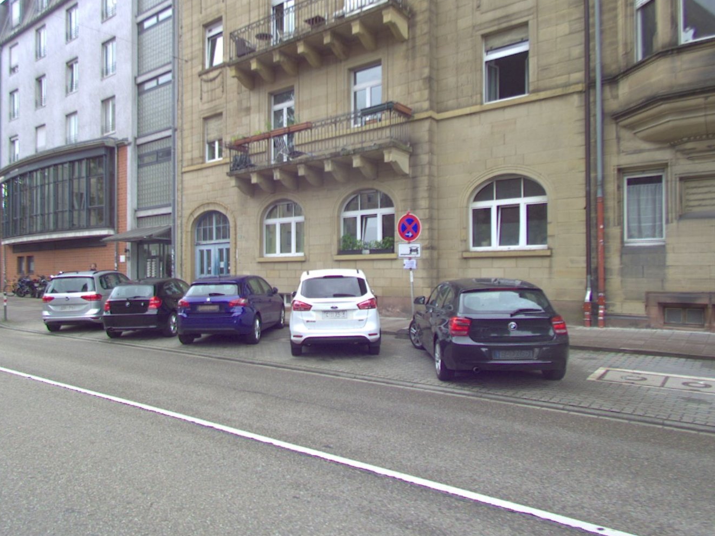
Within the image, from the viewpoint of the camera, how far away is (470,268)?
575 inches

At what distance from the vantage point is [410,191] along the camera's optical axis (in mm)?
15157

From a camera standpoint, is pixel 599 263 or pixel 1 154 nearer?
pixel 599 263

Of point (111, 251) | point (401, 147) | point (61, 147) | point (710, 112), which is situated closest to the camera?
point (710, 112)

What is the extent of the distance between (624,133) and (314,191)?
8400 millimetres

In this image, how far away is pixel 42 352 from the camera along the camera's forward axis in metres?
10.5

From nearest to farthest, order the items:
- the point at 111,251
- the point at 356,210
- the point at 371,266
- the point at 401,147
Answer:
the point at 401,147
the point at 371,266
the point at 356,210
the point at 111,251

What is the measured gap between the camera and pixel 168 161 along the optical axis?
2254 cm

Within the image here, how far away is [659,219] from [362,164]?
23.1 feet

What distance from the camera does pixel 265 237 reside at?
60.7 feet

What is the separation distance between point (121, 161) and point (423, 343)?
747 inches

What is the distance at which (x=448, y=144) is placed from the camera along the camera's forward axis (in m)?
15.0

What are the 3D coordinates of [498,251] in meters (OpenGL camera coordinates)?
(3.52, 0.41, -14.21)

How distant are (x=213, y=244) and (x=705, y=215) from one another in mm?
15301

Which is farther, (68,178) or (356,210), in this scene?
(68,178)

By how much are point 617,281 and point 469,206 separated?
390 cm

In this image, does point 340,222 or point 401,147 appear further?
point 340,222

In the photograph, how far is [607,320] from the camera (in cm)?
1276

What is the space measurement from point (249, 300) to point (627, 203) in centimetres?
867

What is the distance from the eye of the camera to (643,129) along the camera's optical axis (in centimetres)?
1224

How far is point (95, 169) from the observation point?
2578cm

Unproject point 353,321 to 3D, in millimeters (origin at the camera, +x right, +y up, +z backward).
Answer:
(-96, -907, -9617)

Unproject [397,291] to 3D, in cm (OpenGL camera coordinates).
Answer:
(107, -65, -1536)
